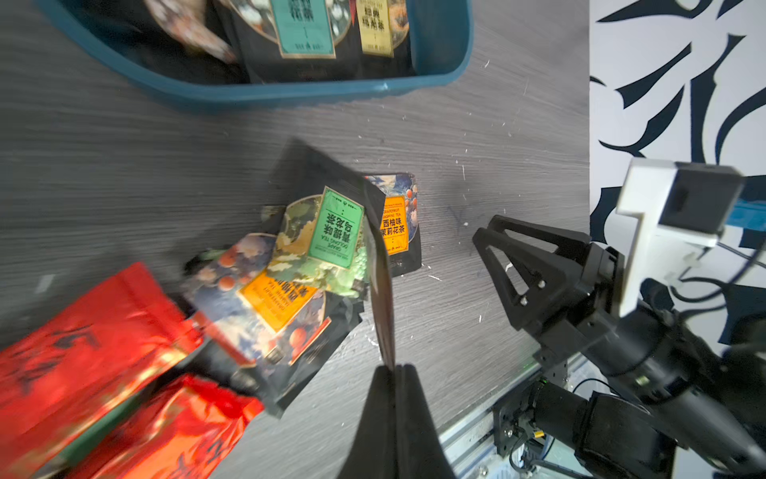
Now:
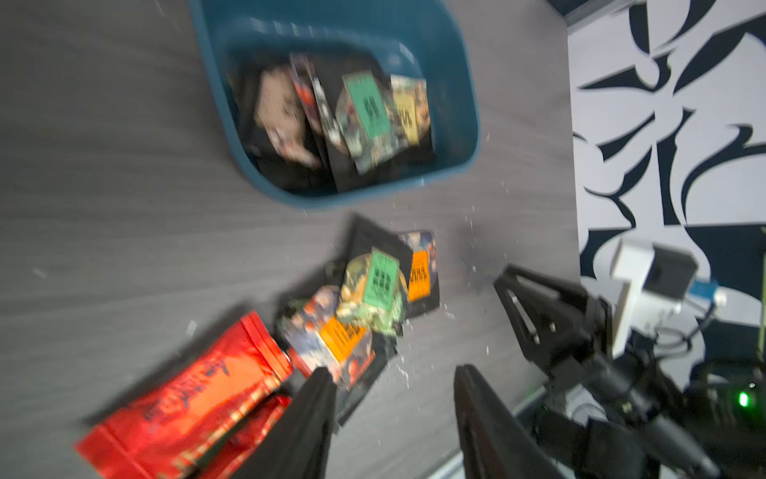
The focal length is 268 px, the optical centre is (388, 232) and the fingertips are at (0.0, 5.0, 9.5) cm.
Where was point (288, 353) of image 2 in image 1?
[196, 319]
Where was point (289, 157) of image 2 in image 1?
[186, 39]
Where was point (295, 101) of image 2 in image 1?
out of view
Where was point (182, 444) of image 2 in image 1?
[25, 441]
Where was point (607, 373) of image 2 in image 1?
[614, 338]
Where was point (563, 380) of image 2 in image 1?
[556, 349]
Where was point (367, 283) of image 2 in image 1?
[316, 231]
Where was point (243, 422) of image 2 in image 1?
[132, 409]
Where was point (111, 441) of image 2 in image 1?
out of view
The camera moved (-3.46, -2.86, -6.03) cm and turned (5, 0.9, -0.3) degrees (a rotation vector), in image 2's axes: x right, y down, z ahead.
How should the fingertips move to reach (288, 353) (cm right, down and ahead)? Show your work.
Same point in image 1: (196, 319)
Lens distortion: small
Without the rotation = (196, 319) rotated by (-5, -0.9, 0.3) degrees = (182, 346)
Parallax in x = 182 − 288 = -106 px
Pixels from centre = 182 − 388 = -206 px
Depth = (focal length × move right − pixels from centre × move ahead) ÷ parallax = (268 × (-3.46) − (-206) × (-6.03)) ÷ (-106) = (-927.28 − 1242.18) ÷ (-106) = -2169.46 ÷ (-106) = 20.5 cm
Right of the camera ≈ -7.6 cm
Down from the camera ≈ 8.7 cm
Offset = (right, down, depth) − fingertips = (-7.6, 8.7, 20.5) − (0.0, 5.0, 9.5) = (-7.6, 3.7, 11.0) cm
Between the fingers? no
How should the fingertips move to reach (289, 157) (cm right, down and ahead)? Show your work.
Same point in image 1: (186, 39)
Lens distortion: small
Without the rotation = (186, 39) rotated by (-5, -0.9, 0.3) degrees = (192, 70)
Parallax in x = 192 − 289 = -97 px
Pixels from centre = 192 − 388 = -196 px
Depth = (focal length × move right − pixels from centre × move ahead) ÷ parallax = (268 × (-3.46) − (-196) × (-6.03)) ÷ (-97) = (-927.28 − 1181.88) ÷ (-97) = -2109.16 ÷ (-97) = 21.7 cm
Right of the camera ≈ -8.0 cm
Down from the camera ≈ -5.7 cm
Offset = (right, down, depth) − fingertips = (-8.0, -5.7, 21.7) − (0.0, 5.0, 9.5) = (-8.0, -10.7, 12.2) cm
Between the fingers? no
